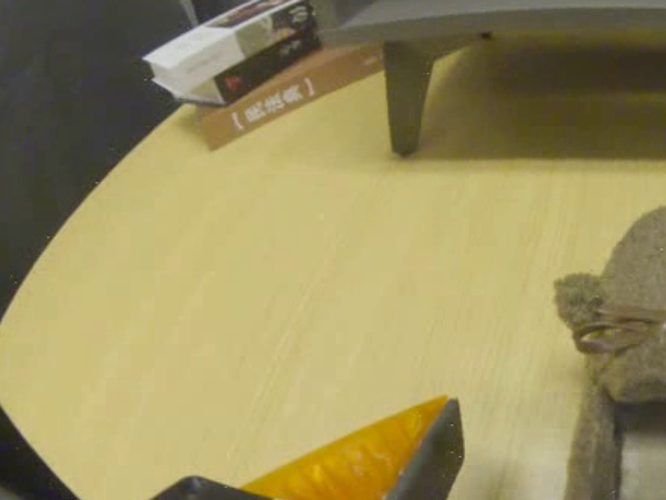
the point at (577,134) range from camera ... 32.1cm
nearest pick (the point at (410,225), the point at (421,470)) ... The point at (421,470)
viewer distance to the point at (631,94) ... 33.4cm
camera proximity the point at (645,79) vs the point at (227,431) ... The point at (227,431)
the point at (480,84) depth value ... 42.3cm
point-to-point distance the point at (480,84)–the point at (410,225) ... 20.9cm
